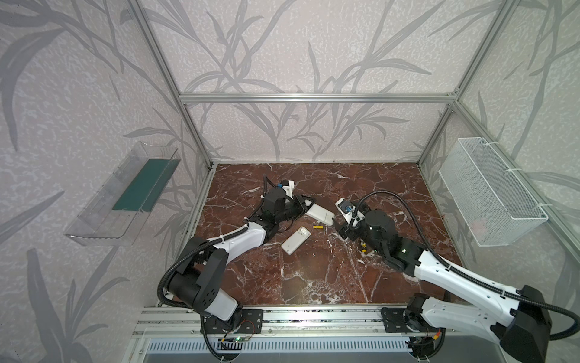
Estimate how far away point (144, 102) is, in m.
0.797
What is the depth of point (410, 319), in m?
0.667
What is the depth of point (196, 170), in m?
1.180
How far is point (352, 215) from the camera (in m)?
0.626
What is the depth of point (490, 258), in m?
0.826
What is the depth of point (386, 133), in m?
1.154
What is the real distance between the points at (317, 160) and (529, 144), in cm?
86.3
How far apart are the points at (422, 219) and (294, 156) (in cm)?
72.2
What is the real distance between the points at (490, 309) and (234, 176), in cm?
109.8
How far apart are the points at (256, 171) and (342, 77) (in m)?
0.636
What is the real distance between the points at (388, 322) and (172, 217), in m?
0.941
